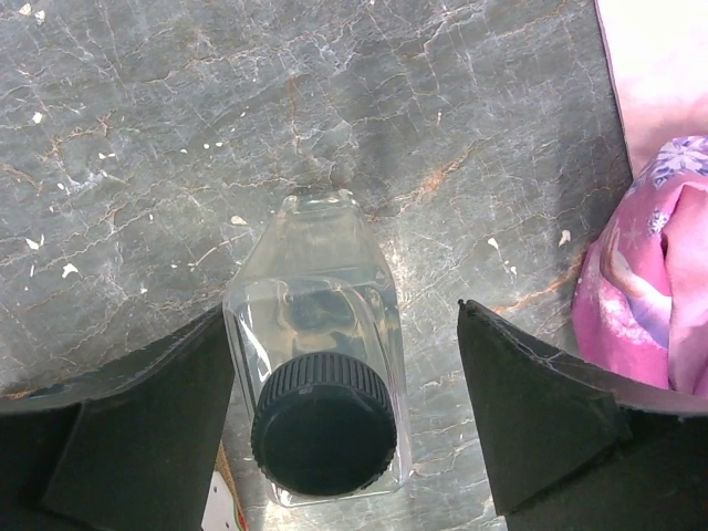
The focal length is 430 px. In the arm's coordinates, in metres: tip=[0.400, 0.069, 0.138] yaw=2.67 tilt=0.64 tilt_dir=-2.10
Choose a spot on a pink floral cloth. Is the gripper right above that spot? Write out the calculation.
Pink floral cloth: at (639, 304)
Where the gripper would land: (348, 315)
Error right in the picture ≈ 0.154 m
Error up in the picture ≈ -0.020 m (measured in the arm's xy plane; from this camera angle, the point appears above the landing spot)
Picture right, in the arm's axes = (cos(yaw), sin(yaw)) = (cos(2.67), sin(2.67)) = (-0.891, 0.454)
Picture up, in the arm's axes = (-sin(yaw), cos(yaw)) = (-0.454, -0.891)
Move = error right × picture right + error up × picture up = 0.154 × (-0.891, 0.454) + (-0.020) × (-0.454, -0.891) = (-0.128, 0.088) m
Goal = tip + move = (0.400, 0.069) + (-0.128, 0.088) = (0.272, 0.157) m
Distance to move = √((-0.128)² + 0.088²) = 0.155 m
Lined up (within 0.02 m)? 0.155 ≥ 0.02, so no
